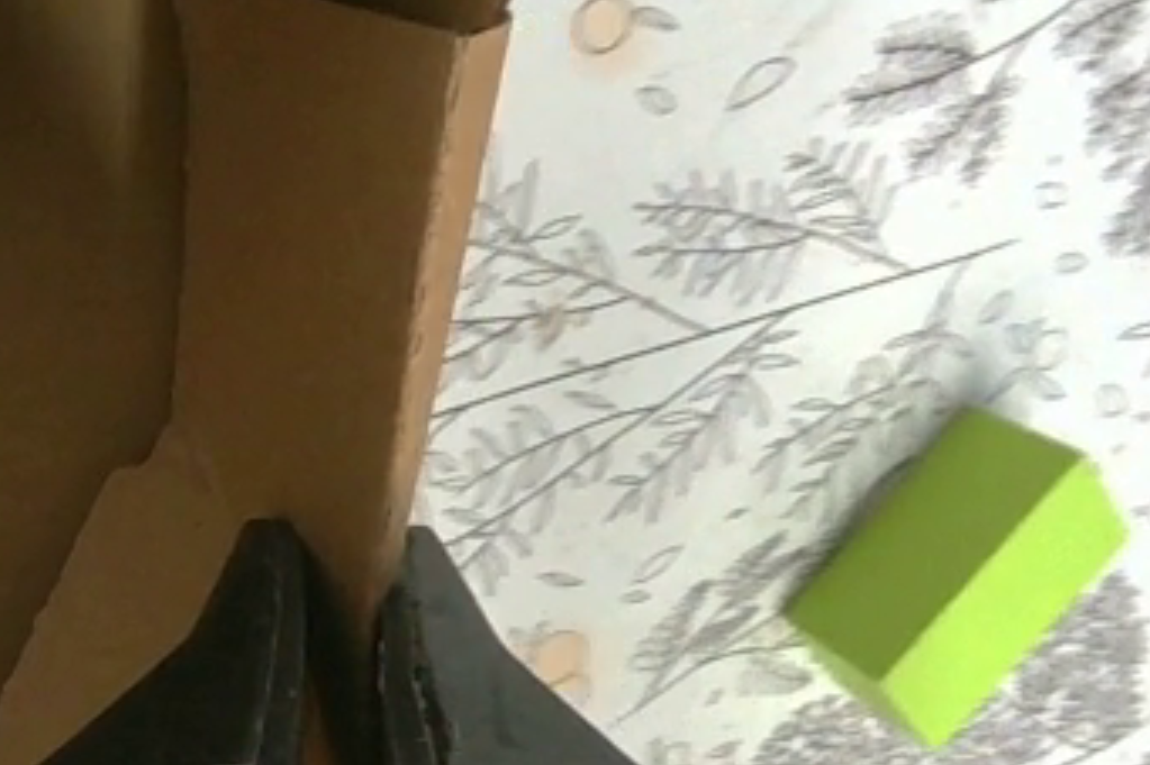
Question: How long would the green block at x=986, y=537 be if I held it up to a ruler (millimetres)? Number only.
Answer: 53

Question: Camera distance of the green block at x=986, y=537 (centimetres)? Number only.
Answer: 23.4

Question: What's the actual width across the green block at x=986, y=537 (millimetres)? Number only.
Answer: 33

